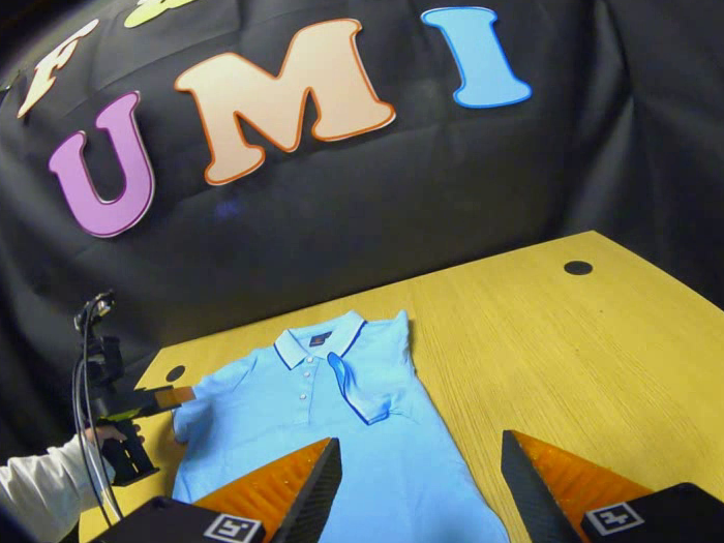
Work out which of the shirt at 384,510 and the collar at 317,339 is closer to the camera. shirt
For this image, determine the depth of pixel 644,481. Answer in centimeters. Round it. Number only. 15
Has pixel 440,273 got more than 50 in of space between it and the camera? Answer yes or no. no
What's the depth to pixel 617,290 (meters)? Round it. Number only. 0.41
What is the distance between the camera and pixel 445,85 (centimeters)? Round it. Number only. 51
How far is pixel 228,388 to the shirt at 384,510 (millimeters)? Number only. 355
